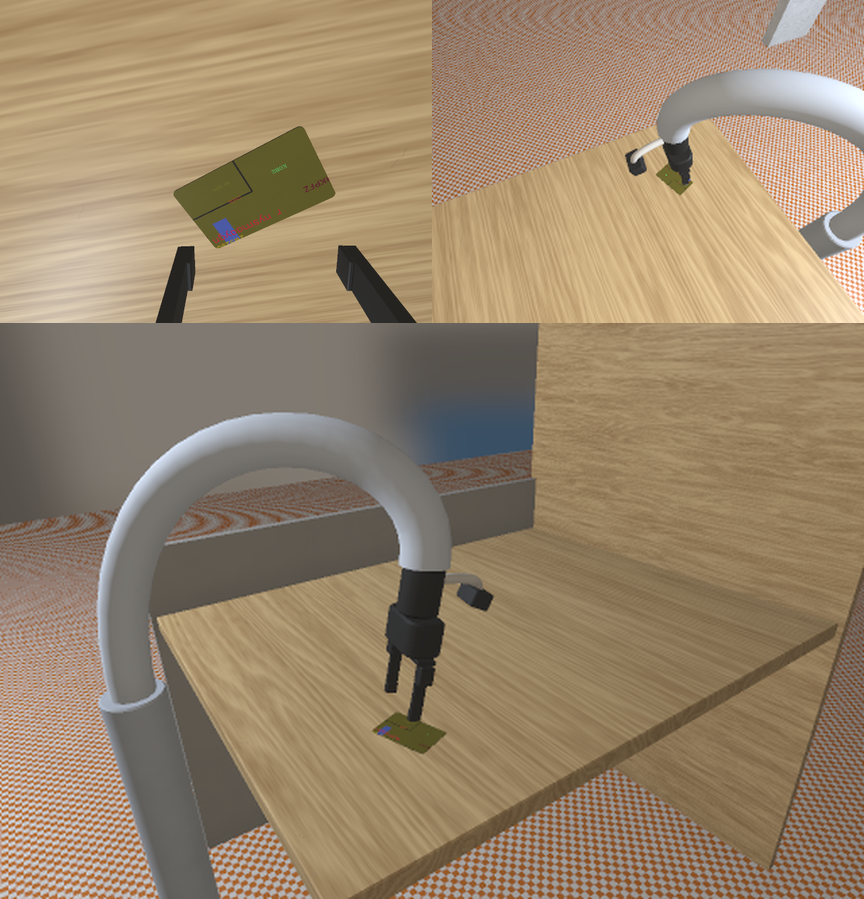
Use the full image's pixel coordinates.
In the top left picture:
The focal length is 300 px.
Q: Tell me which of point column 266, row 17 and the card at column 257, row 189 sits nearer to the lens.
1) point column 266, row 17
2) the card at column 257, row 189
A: 1) point column 266, row 17
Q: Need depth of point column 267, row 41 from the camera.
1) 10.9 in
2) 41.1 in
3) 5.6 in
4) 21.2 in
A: 3) 5.6 in
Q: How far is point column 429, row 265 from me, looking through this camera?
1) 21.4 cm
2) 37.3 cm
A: 1) 21.4 cm
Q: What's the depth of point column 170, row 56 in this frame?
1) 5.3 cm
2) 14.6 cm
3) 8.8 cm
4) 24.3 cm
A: 2) 14.6 cm
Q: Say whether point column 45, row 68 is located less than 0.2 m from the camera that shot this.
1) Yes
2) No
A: 1) Yes
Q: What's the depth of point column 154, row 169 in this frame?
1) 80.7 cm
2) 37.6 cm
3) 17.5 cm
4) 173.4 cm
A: 3) 17.5 cm
